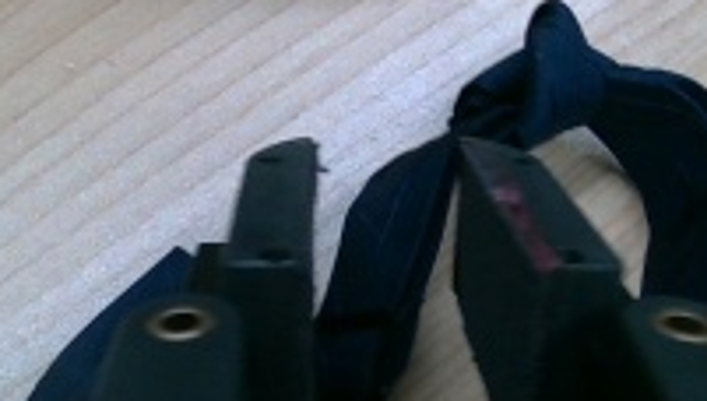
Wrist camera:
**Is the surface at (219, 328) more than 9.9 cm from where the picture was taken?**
No.

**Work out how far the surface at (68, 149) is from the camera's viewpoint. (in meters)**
0.133 m.

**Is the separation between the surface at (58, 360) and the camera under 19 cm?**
Yes.

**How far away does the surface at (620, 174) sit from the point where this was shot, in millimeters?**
123 mm.

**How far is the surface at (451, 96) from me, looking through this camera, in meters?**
0.139 m.

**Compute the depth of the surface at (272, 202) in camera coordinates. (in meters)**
0.086 m.

